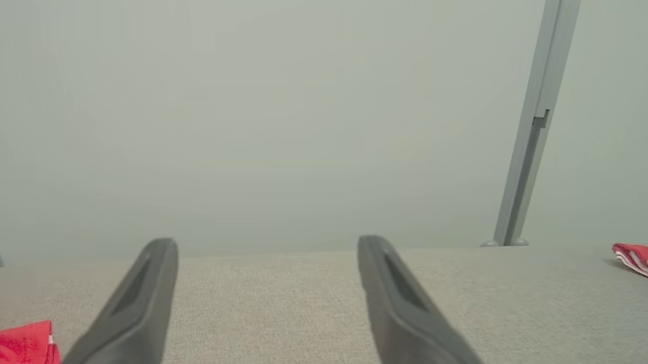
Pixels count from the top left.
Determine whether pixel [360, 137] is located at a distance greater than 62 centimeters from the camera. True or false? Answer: True
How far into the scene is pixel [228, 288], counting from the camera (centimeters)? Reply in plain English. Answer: The distance between the lens and pixel [228, 288] is 43.6 centimeters.
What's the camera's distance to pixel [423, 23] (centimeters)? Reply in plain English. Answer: Pixel [423, 23] appears at a camera distance of 80.8 centimeters.
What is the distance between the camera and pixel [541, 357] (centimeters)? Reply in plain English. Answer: The depth of pixel [541, 357] is 36.3 centimeters.
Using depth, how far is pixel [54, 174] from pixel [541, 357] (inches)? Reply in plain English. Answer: Measured point to point, pixel [54, 174] and pixel [541, 357] are 29.1 inches apart.
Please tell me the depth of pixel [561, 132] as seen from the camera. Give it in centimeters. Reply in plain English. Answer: From the lens, pixel [561, 132] is about 93.7 centimeters away.
